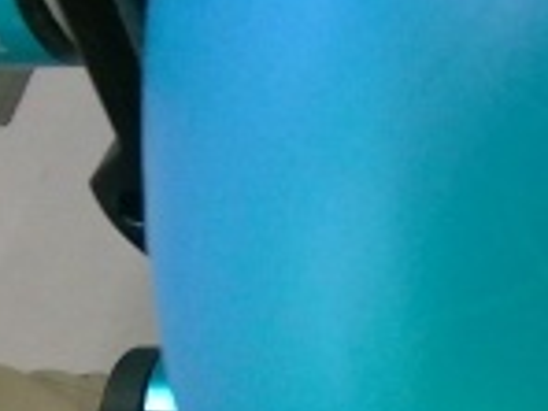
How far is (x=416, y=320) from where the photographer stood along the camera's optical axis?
5.1 cm

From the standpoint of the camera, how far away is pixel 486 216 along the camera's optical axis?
49 millimetres

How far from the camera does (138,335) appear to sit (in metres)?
1.11

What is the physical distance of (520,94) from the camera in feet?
0.16

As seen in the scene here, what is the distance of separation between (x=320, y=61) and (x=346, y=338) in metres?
0.02

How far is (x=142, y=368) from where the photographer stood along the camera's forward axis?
0.356ft

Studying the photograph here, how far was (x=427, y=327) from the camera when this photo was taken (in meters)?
0.05

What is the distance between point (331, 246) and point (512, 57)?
1.7cm

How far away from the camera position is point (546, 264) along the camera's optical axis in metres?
0.05

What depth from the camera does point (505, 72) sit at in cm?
4.8

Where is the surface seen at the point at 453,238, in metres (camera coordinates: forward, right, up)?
(0.050, 0.011, -0.002)

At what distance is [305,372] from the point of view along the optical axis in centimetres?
5.6

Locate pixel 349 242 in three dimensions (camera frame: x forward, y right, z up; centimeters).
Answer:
(5.3, 0.5, -0.2)

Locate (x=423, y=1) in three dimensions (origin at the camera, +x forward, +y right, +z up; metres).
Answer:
(0.049, 0.009, 0.012)
